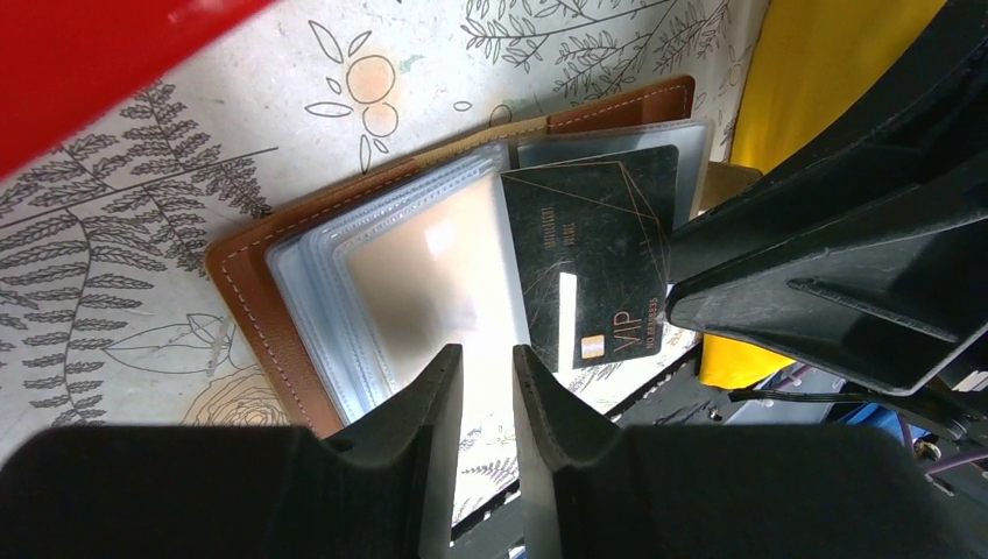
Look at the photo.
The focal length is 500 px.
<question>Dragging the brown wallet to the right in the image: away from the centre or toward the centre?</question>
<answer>Away from the centre.</answer>
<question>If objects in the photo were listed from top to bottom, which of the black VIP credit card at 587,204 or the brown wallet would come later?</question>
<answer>The black VIP credit card.</answer>
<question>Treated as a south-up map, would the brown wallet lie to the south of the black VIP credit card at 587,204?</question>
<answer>Yes.</answer>
